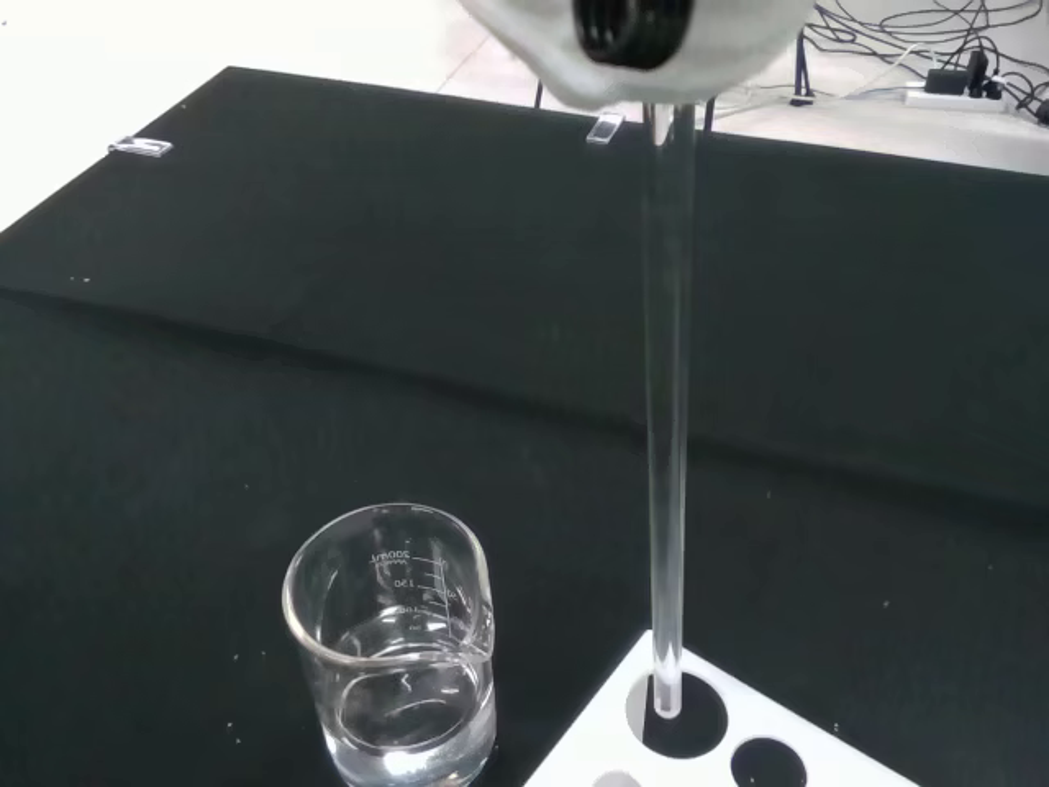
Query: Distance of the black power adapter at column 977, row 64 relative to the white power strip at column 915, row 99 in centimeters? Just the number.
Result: 23.1
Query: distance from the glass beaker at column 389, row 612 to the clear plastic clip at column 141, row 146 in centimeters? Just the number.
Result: 53.5
